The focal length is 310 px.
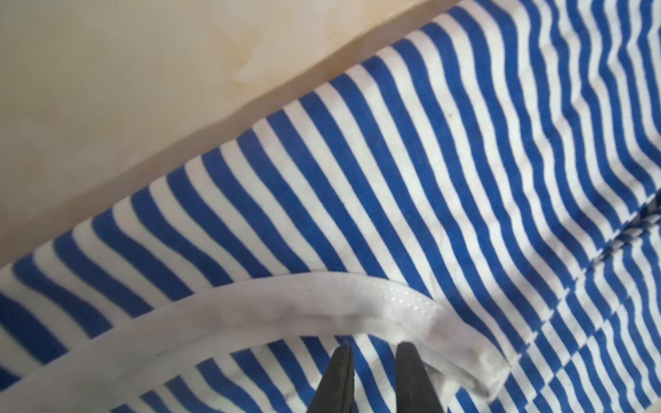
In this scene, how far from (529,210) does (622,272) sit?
5.2 cm

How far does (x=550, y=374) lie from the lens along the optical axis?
0.385 ft

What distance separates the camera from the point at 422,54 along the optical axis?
0.08 metres

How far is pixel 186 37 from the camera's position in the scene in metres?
0.08

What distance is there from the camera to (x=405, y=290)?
0.322ft

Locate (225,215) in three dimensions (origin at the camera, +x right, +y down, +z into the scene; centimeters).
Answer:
(-2.7, 0.2, 8.6)

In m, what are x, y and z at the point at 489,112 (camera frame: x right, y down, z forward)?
(0.047, -0.026, 0.085)

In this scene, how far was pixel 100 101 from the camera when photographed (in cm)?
8.2

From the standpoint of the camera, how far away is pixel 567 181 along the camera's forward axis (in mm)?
97

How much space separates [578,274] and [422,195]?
64mm

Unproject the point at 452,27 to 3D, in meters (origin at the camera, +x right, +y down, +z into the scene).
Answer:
(0.033, -0.045, 0.077)

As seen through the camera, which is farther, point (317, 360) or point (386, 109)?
point (317, 360)

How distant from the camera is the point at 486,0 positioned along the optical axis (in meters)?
0.08

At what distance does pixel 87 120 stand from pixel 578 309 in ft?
0.55

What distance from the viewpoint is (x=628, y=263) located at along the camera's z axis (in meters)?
0.11

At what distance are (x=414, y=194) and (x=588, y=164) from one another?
0.07m

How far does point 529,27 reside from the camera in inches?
3.07

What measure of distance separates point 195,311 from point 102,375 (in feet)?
0.09

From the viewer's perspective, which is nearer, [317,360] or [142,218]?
[142,218]

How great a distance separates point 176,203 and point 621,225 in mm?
142
